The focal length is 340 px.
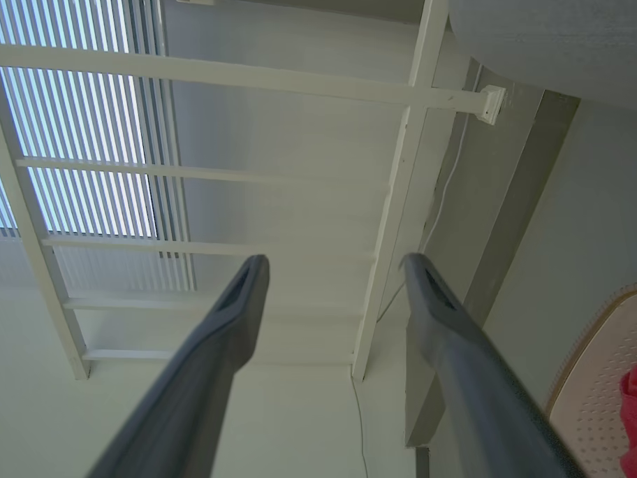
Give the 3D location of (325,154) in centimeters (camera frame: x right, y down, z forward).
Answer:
(2.2, -24.7, 99.4)

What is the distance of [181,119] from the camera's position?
0.921 m

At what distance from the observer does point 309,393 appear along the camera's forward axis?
107.3 centimetres

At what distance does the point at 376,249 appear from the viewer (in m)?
0.878

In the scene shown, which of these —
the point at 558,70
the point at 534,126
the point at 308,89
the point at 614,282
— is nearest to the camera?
the point at 558,70

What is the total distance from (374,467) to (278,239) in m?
0.780

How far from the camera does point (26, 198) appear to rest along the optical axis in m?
0.748

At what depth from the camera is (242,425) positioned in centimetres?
102.4

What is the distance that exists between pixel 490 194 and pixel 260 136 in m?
0.613

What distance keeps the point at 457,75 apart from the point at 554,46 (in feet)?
2.474

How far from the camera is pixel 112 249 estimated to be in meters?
0.908

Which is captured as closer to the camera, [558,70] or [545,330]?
[558,70]

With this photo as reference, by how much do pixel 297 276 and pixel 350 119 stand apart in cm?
53.5

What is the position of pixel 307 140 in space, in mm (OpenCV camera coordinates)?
(-29, -281, 970)

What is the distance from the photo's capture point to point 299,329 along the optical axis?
1.119 m

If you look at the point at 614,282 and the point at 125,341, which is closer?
the point at 614,282

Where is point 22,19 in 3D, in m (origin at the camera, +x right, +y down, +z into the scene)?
(-0.616, -0.458, 0.679)

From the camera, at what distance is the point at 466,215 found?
79.8 cm

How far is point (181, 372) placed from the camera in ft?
0.225

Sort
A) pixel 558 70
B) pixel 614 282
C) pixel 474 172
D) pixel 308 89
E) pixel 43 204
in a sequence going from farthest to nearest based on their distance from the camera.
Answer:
pixel 43 204
pixel 474 172
pixel 308 89
pixel 614 282
pixel 558 70

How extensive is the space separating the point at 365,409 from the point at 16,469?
3.351 ft

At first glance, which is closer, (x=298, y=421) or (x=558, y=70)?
(x=558, y=70)

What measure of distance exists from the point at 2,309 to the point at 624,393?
1544 mm
